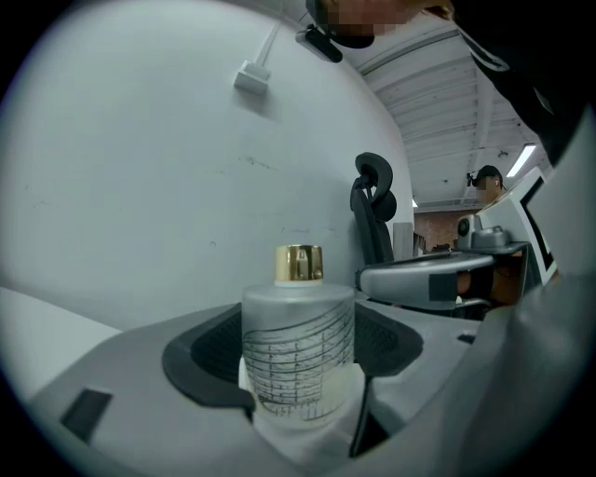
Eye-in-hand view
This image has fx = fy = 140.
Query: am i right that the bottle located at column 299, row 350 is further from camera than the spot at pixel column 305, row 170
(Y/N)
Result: N
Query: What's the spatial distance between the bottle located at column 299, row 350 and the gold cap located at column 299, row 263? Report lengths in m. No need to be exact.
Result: 0.04 m
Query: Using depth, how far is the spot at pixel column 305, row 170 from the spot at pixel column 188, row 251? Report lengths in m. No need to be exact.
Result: 0.33 m
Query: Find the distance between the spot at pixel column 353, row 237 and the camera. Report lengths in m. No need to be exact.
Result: 0.49 m
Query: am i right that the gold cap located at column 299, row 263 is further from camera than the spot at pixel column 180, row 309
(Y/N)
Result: N
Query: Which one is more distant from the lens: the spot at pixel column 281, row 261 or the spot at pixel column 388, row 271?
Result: the spot at pixel column 388, row 271
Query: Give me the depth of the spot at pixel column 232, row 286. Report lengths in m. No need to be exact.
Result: 0.26 m
